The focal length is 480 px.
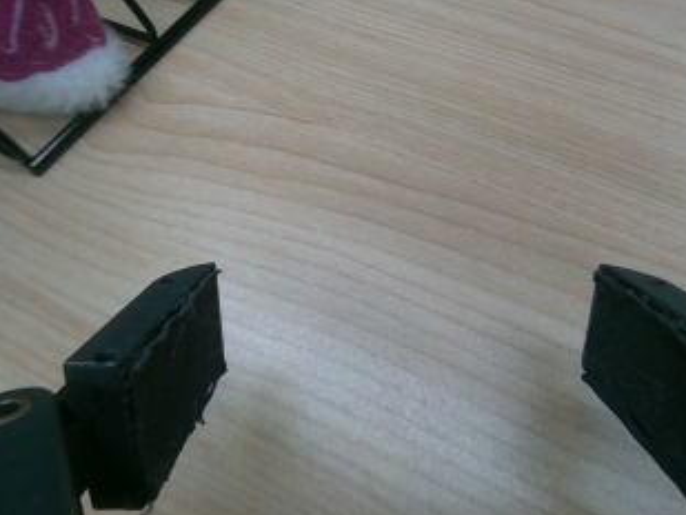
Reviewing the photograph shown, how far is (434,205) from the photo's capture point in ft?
0.458

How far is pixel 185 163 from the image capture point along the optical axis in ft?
0.511

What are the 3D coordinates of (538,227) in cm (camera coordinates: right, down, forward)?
(5.5, -0.8, 13.3)

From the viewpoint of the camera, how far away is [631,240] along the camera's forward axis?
128 mm

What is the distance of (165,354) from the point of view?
72mm

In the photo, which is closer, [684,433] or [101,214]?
[684,433]

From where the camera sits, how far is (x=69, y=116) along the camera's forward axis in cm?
16.7

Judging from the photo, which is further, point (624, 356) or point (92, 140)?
point (92, 140)

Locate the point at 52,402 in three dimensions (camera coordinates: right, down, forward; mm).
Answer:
(-37, 18, 62)

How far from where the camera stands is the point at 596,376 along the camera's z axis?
103 millimetres

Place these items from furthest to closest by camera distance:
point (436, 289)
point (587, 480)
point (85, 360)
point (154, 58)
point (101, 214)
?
point (154, 58) > point (101, 214) > point (436, 289) > point (587, 480) > point (85, 360)

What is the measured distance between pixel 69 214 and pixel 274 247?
6.6 centimetres

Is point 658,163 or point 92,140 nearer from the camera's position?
point 658,163

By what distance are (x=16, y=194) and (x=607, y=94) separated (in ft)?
0.630

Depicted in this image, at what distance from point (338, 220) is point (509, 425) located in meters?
0.070

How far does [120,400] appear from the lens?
2.45 inches

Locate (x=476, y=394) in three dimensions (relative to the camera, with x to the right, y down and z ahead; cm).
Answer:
(3.2, 3.3, 11.4)

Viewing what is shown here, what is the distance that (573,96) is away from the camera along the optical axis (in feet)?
0.506

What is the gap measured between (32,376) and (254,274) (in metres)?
0.062

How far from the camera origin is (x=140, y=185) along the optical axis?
0.501 feet

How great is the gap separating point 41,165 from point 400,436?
5.47 inches

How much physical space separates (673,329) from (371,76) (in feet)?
0.421

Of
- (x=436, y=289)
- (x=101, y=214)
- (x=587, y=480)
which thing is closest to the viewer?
(x=587, y=480)
